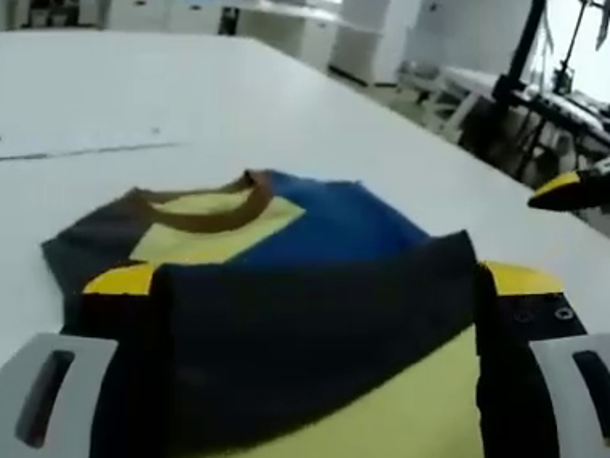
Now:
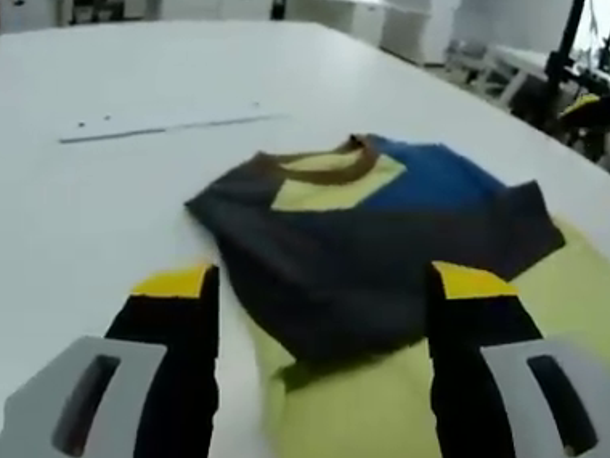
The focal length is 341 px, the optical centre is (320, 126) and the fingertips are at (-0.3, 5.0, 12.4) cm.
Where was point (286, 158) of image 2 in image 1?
[164, 196]
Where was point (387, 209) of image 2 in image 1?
[271, 265]
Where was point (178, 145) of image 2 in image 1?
[64, 171]
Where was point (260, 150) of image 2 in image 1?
[136, 185]
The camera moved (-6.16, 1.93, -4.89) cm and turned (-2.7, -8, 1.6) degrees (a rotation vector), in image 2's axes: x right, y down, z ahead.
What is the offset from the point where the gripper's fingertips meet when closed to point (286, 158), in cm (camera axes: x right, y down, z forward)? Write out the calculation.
In image 1: (164, 196)
Lens distortion: too large to triangulate
Estimated depth ≈ 33.8 cm
Right of the camera = (x - centre x) × depth / focal length = (286 - 320) × 33.8 / 341 = -3.4 cm
Down from the camera = (y - centre y) × depth / focal length = (158 - 126) × 33.8 / 341 = 3.2 cm
From the fingertips = (right, down, depth) - fingertips = (-3.4, 3.2, 33.8) - (-0.3, 5.0, 12.4) = (-3.1, -1.8, 21.4) cm
Between the fingers? no
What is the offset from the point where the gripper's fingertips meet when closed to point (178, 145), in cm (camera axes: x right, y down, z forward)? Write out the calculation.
In image 1: (64, 171)
Lens distortion: too large to triangulate
Estimated depth ≈ 33.2 cm
Right of the camera ≈ -14.7 cm
Down from the camera ≈ 2.0 cm
From the fingertips = (right, down, depth) - fingertips = (-14.7, 2.0, 33.2) - (-0.3, 5.0, 12.4) = (-14.4, -3.0, 20.8) cm
Between the fingers? no
